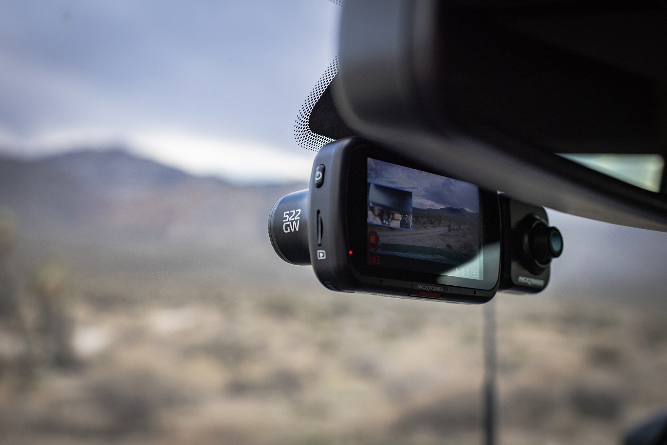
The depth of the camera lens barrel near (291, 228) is 26 cm.
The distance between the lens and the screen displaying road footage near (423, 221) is 26 cm.
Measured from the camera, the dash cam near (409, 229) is 25 cm away.
